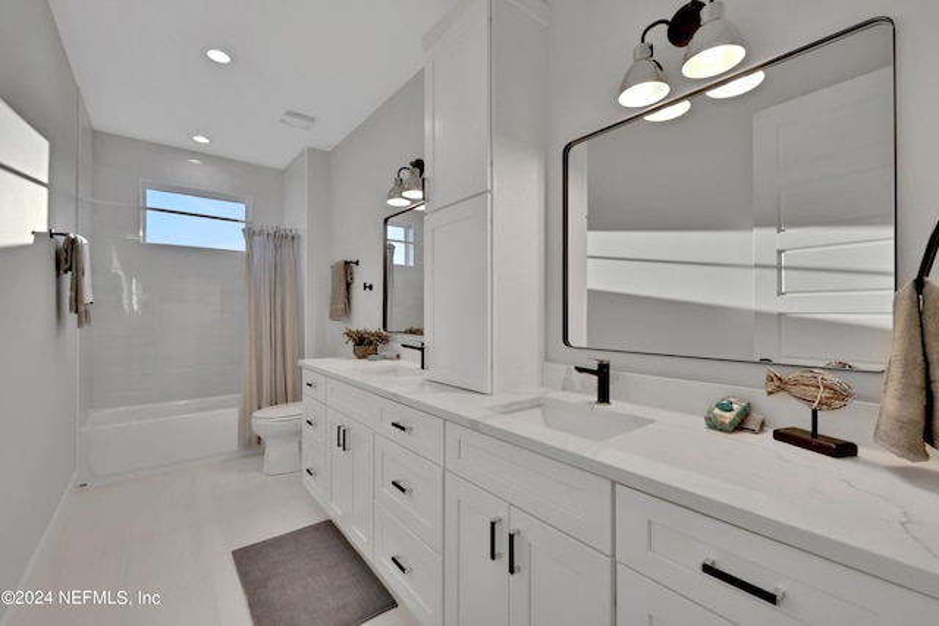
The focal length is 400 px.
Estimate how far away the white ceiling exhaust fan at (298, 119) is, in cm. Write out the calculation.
Edges: (282, 115), (315, 124)
Real span ≈ 26.4 cm
Span in pixels = √((315 − 282)² + (124 − 115)²) = 34 px
Distance from the camera = focal length × real span ÷ span in pixels = 400 × 26.4 ÷ 34 = 310.6 cm
